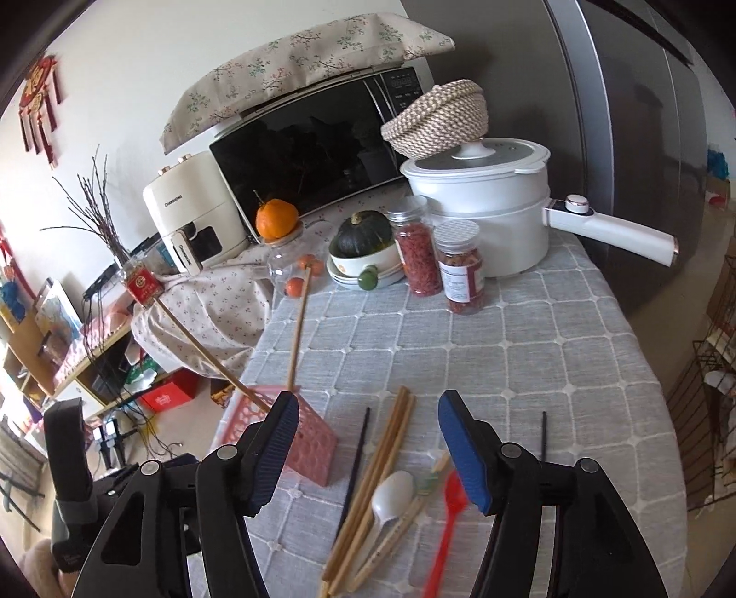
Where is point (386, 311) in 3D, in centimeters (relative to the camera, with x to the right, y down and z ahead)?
(2.5, -1.9, 43.5)

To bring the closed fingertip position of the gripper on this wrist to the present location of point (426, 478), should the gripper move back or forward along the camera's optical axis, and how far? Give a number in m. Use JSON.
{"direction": "forward", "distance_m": 0.109}

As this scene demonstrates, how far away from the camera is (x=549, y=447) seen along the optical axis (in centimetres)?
21.3

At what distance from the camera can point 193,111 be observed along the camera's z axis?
0.330 metres

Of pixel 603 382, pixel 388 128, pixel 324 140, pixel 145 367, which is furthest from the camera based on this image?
pixel 145 367

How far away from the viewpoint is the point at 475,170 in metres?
0.284

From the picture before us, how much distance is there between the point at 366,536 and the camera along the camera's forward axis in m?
0.209

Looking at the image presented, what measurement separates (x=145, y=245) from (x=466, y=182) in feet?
2.750

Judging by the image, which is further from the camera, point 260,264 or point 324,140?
point 260,264

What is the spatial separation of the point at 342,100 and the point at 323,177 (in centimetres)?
17.0

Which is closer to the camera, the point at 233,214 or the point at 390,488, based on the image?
the point at 390,488

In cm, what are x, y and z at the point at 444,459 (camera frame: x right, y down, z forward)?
(7.2, 13.2, 24.6)

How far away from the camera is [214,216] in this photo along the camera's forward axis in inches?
22.10

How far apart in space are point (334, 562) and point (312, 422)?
144mm

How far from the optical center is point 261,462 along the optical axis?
72 mm

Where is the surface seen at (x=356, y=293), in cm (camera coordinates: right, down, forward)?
(-2.4, -5.3, 49.4)

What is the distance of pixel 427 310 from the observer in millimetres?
407

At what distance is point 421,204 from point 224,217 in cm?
49.0

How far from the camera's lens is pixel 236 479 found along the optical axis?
0.065 m

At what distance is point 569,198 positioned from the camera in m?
0.284

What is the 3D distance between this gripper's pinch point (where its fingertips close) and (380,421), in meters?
0.192

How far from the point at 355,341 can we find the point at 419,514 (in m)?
0.254

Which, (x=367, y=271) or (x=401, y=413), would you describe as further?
(x=367, y=271)

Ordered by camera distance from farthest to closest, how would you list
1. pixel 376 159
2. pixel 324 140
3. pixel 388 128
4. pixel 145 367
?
pixel 145 367
pixel 376 159
pixel 324 140
pixel 388 128

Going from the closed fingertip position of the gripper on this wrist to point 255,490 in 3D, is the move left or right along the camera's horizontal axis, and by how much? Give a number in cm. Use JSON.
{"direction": "left", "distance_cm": 3.3}

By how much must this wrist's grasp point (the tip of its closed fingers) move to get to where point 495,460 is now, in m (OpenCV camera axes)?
(0.036, 0.005, -0.057)

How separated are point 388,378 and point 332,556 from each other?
0.218 metres
